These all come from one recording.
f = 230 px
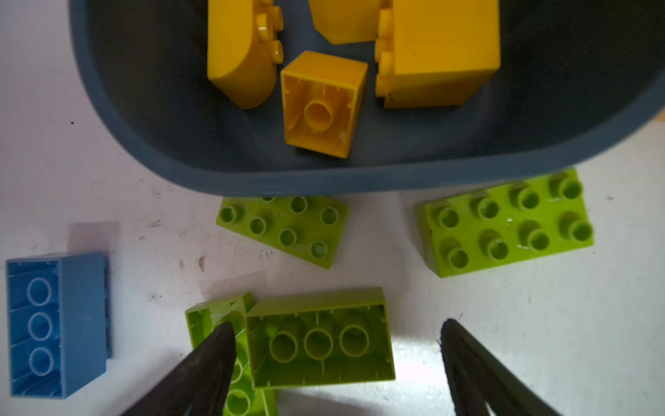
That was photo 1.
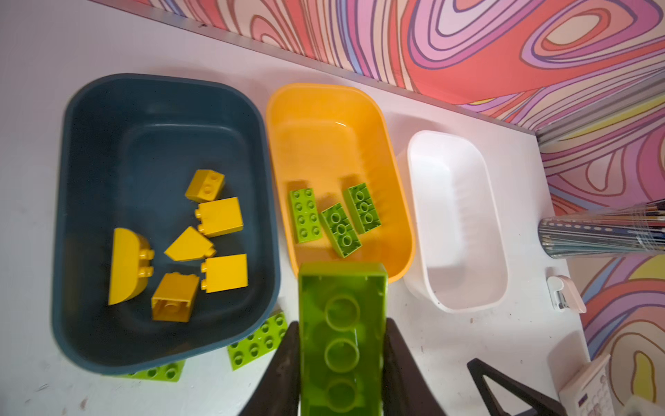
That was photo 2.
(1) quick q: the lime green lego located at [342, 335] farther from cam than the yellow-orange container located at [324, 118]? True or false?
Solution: false
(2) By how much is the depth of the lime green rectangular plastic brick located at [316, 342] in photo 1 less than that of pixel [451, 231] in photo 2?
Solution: 30.6 cm
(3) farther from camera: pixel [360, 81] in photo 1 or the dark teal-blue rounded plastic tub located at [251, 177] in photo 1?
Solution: pixel [360, 81] in photo 1
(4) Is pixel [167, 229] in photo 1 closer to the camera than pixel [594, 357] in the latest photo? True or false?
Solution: true
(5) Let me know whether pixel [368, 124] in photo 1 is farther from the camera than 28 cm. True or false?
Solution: false
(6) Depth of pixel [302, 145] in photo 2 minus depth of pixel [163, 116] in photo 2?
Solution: 7.1 cm
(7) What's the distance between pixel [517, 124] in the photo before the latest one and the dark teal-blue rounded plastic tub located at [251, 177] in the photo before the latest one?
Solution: 10.2 cm
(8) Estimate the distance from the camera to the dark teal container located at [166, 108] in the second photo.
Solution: 26.2 cm
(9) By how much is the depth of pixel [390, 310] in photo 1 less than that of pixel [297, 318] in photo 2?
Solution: 16.8 cm
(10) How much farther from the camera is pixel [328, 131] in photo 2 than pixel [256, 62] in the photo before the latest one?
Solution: 26.1 cm
